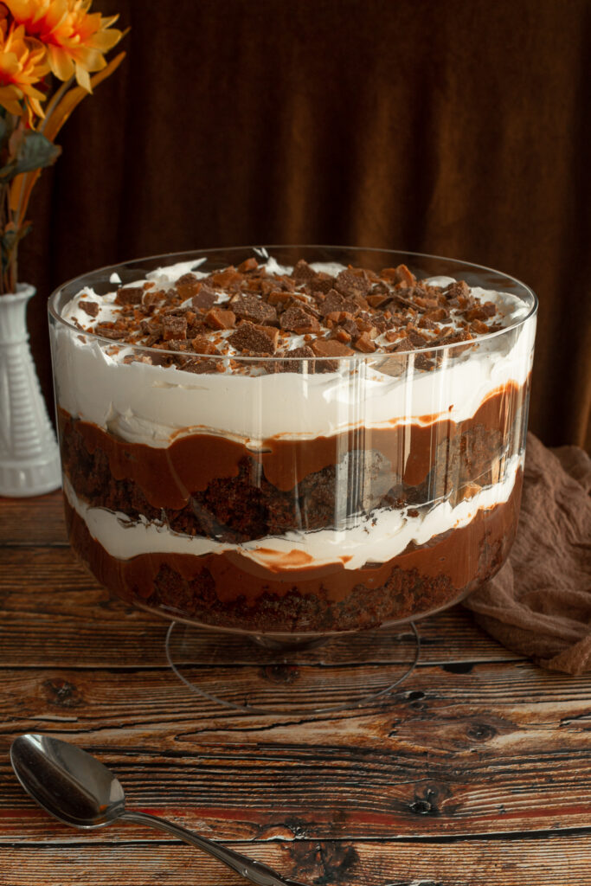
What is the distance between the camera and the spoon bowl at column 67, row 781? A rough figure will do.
~23 inches

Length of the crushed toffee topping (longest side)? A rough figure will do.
~8 inches

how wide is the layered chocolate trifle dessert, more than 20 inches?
no

